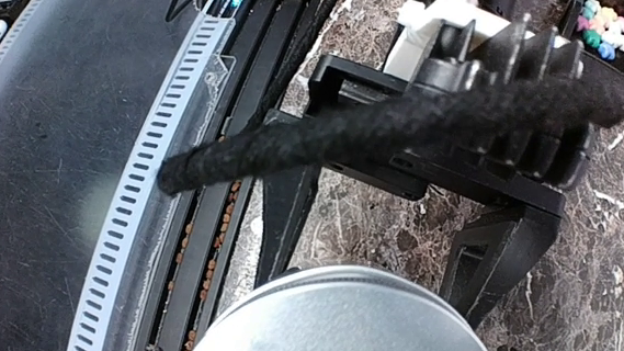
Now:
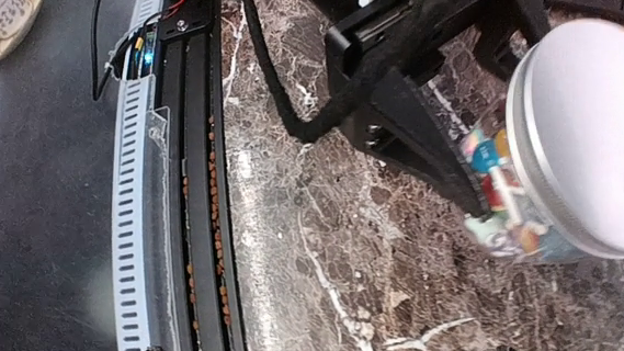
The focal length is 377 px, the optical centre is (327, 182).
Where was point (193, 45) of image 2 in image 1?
[285, 7]
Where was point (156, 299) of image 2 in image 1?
[143, 244]
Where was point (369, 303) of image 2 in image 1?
hidden
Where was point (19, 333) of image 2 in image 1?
[2, 213]
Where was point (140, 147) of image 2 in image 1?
[191, 87]
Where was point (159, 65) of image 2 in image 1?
[244, 12]
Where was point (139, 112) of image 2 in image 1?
[205, 51]
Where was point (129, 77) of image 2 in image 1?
[210, 12]
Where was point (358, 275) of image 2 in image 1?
hidden
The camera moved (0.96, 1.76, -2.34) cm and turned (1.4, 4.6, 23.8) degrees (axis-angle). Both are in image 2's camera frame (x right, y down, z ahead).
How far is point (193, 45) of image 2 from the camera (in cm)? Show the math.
In image 1: (285, 7)
Lens distortion: too large to triangulate
Depth by eye ≈ 39.3 cm
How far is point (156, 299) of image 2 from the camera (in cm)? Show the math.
In image 1: (143, 244)
Lens distortion: too large to triangulate
Depth by eye ≈ 29.7 cm
